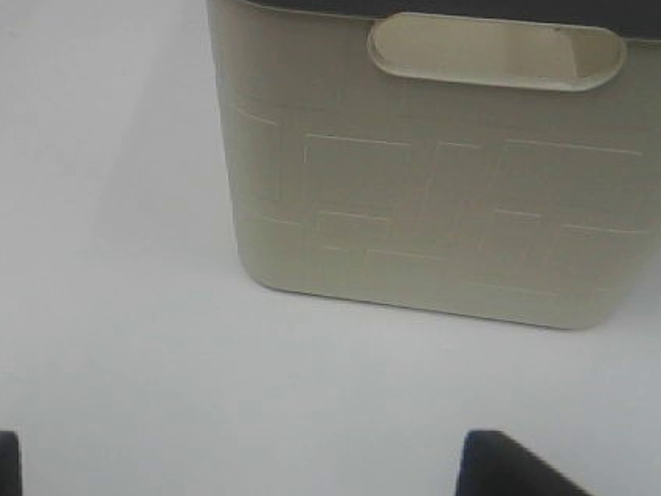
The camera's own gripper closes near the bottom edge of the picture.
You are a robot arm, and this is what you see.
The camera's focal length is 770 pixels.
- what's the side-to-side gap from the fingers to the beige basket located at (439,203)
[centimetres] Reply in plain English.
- I'd say 10.0 cm to the right.
